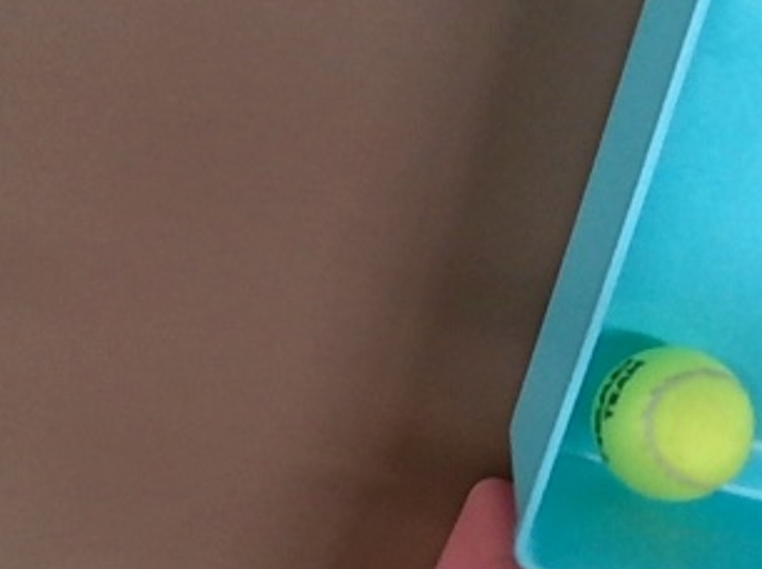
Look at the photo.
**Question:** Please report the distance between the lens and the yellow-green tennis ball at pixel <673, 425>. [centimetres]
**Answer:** About 40.8 cm.

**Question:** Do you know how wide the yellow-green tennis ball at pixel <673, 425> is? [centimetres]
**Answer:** About 6.6 cm.

